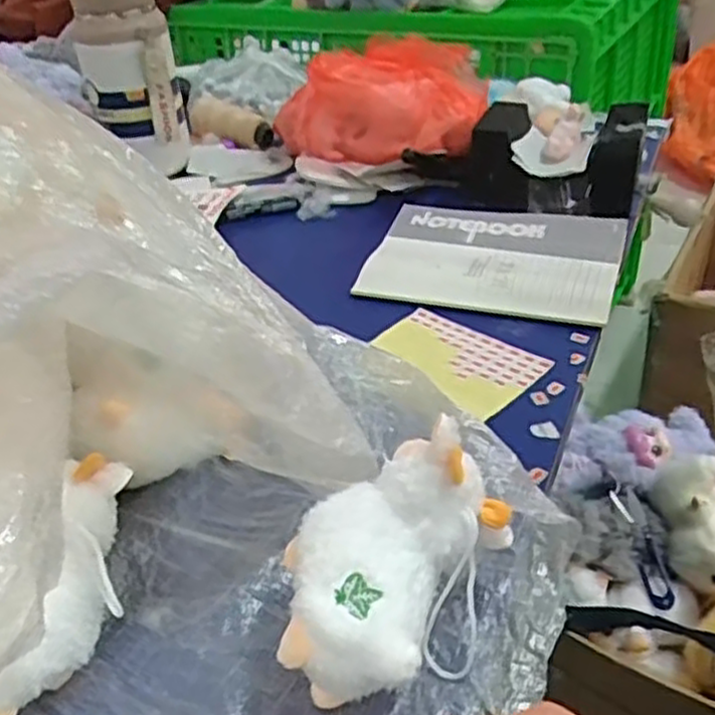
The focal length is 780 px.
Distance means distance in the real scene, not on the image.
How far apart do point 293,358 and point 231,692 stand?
15.1cm

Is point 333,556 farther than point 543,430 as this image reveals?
No

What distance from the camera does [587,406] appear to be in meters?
1.337

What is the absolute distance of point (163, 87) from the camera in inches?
30.68

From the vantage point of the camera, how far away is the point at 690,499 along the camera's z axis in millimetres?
739

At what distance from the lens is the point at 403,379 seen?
44.7cm

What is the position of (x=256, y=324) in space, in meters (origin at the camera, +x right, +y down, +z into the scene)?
(-0.045, -0.015, 0.346)

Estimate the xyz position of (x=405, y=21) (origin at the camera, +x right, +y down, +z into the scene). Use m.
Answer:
(0.060, -0.416, 0.962)

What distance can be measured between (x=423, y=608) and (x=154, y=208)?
0.235 m

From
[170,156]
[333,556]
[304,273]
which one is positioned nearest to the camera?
[333,556]

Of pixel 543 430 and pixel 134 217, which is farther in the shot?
pixel 543 430

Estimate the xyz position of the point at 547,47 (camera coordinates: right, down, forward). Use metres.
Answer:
(0.220, -0.358, 0.898)

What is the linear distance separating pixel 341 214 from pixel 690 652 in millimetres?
522

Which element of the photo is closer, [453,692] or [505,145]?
[453,692]

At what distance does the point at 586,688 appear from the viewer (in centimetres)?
71.3

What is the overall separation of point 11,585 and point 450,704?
192 mm

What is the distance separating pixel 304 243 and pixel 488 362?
0.767 feet

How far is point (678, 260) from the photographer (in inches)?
48.06

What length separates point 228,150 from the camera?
2.862 ft

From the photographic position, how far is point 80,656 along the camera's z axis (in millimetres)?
342

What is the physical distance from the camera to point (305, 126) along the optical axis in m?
0.800

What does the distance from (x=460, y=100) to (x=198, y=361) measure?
55.5 centimetres

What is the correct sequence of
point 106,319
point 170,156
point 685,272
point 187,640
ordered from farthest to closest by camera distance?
point 685,272 > point 170,156 > point 187,640 > point 106,319
